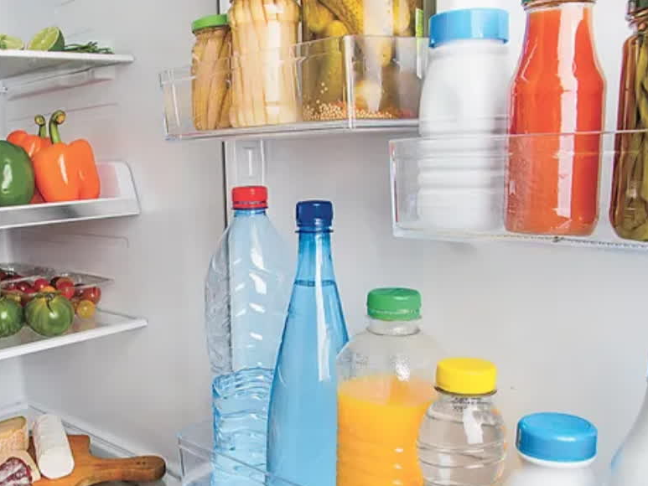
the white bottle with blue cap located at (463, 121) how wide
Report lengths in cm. roughly 6.6 cm
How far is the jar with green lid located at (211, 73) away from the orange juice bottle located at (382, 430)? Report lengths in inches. roughly 14.2 in
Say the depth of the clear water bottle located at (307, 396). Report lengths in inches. roughly 45.1 in
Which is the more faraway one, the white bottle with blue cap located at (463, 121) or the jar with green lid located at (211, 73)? the jar with green lid
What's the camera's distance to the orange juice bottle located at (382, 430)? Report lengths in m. roughly 1.067 m
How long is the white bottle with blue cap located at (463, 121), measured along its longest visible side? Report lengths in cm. roughly 17.2 cm
